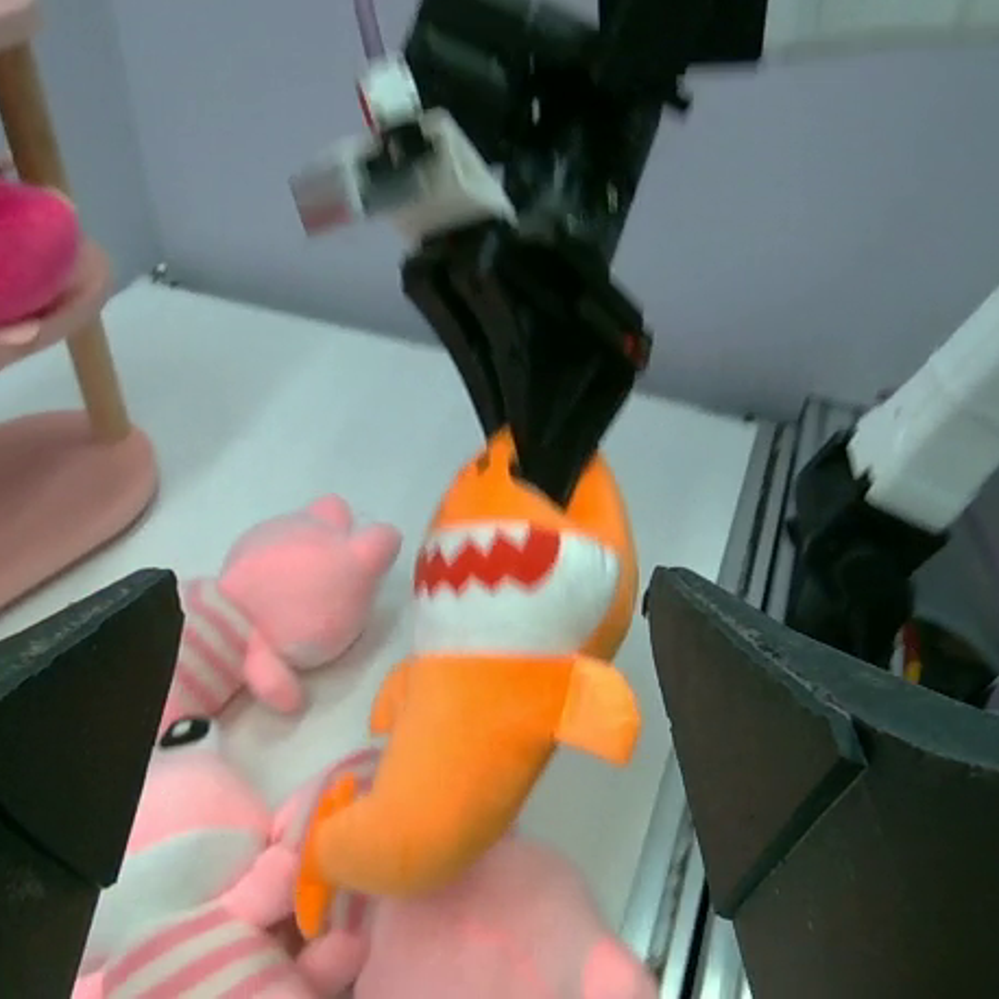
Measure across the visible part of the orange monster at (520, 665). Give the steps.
Physical size ≈ 19.0 cm
Edge pixels: (432, 888), (603, 458)
Size in pixels = sqrt((603 - 432)^2 + (888 - 458)^2) = 463 px
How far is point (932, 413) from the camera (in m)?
0.44
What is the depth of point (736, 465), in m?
0.73
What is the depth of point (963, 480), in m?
0.45
